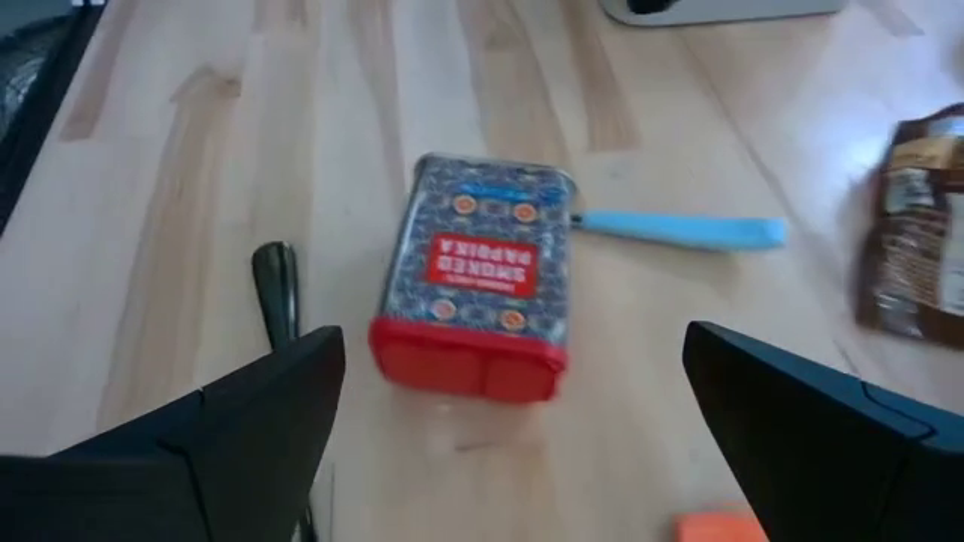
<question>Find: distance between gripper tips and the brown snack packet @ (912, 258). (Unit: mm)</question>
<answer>216 millimeters</answer>
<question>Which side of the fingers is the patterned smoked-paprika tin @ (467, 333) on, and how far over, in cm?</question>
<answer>Left: 1.4 centimeters</answer>
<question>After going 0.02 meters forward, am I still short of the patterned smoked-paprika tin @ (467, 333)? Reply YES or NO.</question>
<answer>YES</answer>
